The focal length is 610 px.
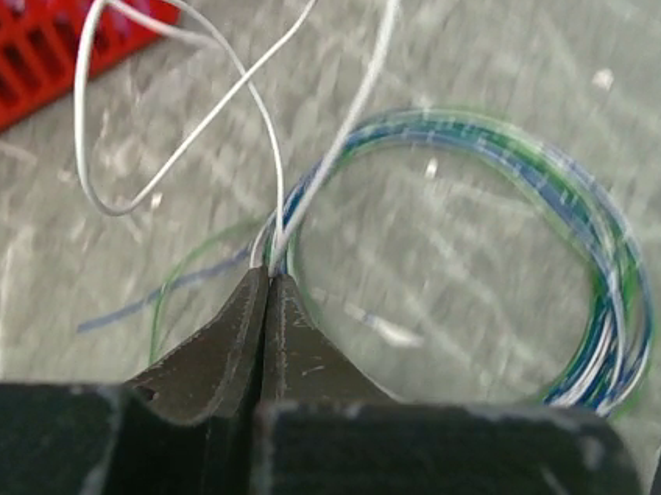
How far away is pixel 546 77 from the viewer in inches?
12.93

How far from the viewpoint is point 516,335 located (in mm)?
277

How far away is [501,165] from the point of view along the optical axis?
306 mm

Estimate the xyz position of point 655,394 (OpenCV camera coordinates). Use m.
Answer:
(0.135, 0.061, 0.264)

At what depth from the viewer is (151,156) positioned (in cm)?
32.3

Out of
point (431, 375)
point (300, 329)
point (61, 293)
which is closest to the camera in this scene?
point (300, 329)

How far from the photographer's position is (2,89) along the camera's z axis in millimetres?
308

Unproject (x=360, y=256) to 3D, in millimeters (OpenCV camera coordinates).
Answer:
(14, 4, 295)

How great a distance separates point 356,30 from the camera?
0.35 m

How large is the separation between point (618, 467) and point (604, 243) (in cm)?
27.4

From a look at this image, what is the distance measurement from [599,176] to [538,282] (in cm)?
6.6

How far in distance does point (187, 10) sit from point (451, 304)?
21.6 cm

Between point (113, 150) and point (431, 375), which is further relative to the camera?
point (113, 150)

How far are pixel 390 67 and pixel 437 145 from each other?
0.06 metres

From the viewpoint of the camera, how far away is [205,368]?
0.288 feet

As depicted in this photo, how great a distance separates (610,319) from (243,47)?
0.24 meters

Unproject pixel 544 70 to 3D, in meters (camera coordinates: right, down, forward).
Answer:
(0.115, -0.096, 0.330)

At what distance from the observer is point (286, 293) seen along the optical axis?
129mm

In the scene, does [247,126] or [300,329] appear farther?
[247,126]

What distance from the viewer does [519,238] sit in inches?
11.56

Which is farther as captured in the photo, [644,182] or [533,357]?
[644,182]

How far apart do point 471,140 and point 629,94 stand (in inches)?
3.45

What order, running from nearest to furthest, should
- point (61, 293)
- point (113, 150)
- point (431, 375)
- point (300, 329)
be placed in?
point (300, 329) → point (431, 375) → point (61, 293) → point (113, 150)
